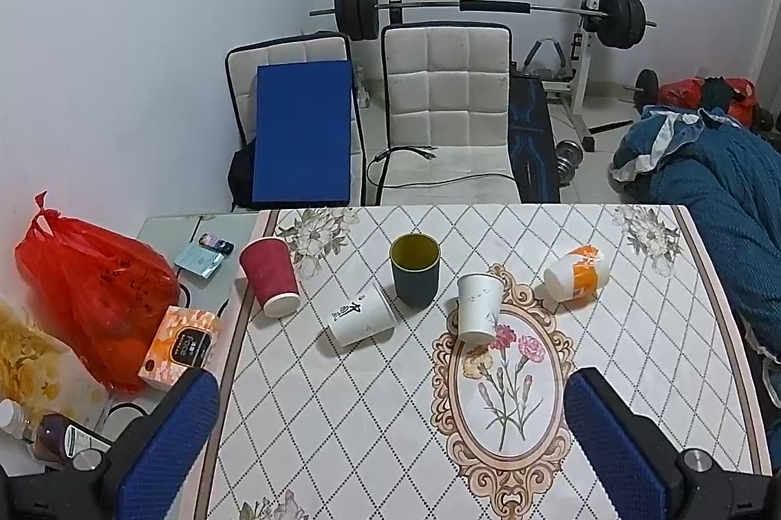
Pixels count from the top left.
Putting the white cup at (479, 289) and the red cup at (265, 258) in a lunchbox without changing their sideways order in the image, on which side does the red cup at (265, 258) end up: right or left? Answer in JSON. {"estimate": "left"}
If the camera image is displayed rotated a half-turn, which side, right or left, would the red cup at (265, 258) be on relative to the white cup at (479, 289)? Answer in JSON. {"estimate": "right"}
